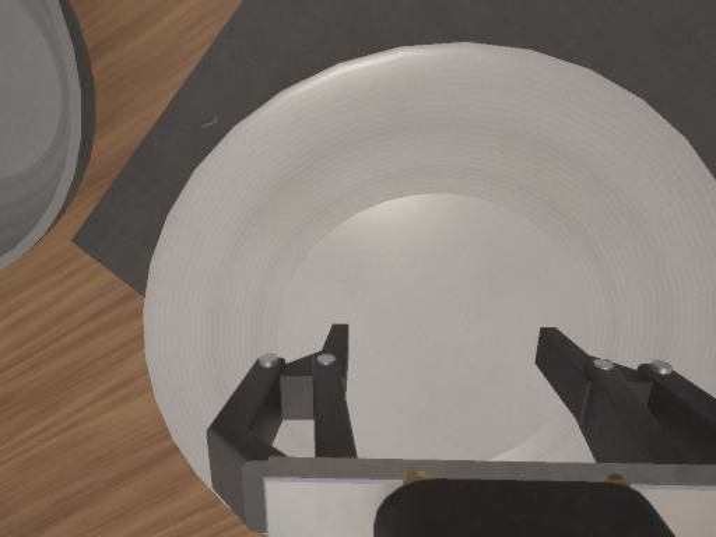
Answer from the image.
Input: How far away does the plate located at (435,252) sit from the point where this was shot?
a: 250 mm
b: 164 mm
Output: b
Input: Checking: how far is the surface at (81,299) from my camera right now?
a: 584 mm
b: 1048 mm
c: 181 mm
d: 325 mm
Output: c
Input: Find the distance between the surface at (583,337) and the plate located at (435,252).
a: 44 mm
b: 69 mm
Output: b
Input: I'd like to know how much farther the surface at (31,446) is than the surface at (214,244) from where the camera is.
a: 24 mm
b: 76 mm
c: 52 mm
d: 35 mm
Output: c
